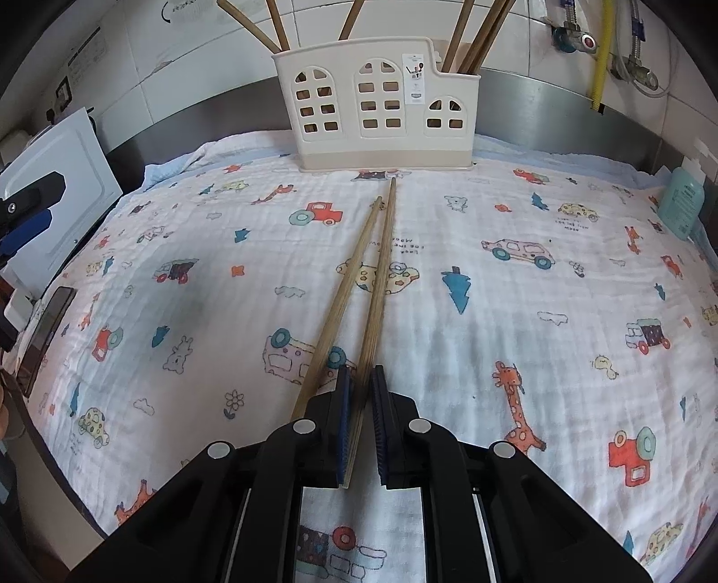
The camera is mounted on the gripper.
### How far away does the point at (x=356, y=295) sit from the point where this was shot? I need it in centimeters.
About 15.9 cm.

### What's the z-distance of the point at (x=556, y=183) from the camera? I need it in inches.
About 9.1 in.

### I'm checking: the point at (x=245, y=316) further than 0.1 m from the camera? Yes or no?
Yes.

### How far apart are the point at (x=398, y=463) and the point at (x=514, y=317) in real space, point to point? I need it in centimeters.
About 11.0 cm.

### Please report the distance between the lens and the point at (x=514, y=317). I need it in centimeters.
About 13.8 cm.

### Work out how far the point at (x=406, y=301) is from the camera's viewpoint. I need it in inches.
About 6.0 in.

